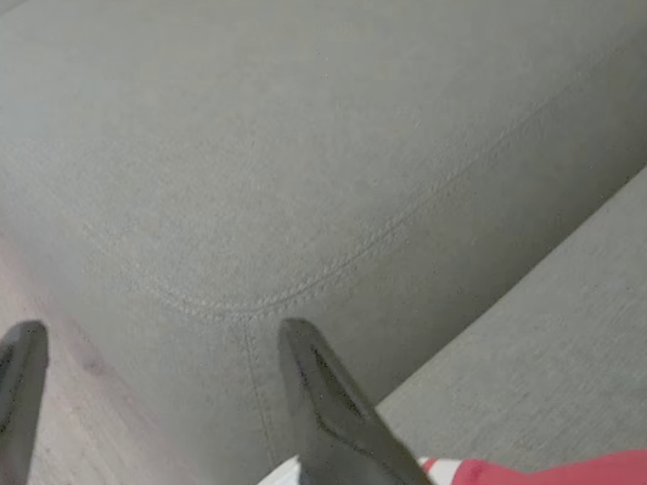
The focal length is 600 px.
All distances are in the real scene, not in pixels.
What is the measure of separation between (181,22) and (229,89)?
0.21 m

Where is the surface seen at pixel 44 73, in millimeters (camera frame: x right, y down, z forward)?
(-352, -222, 724)

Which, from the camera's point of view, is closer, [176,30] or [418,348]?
[418,348]

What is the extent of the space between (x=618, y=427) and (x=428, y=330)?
0.19m

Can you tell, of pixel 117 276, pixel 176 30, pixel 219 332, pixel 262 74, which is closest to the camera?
pixel 219 332

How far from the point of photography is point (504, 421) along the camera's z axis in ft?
0.82

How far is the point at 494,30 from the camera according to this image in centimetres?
52.6

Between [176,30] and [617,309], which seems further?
[176,30]

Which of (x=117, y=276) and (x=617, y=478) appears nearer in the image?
(x=617, y=478)

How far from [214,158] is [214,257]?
100 mm

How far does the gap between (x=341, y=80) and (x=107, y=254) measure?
232 millimetres

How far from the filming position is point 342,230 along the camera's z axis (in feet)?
1.32

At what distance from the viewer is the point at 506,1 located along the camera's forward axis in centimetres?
55.8

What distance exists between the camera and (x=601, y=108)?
0.50m

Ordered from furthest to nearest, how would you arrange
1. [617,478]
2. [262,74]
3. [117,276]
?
[262,74]
[117,276]
[617,478]

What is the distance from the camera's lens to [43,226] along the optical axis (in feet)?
1.80

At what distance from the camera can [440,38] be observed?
0.53m

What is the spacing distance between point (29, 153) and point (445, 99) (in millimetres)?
416

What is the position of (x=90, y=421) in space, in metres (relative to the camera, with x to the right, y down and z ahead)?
(-0.302, 0.238, 0.735)

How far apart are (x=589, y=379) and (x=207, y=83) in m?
0.41

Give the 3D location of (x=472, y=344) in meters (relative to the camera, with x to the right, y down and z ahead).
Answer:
(0.066, 0.048, 0.296)

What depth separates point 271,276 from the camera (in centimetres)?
38.5

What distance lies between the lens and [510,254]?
0.46 m
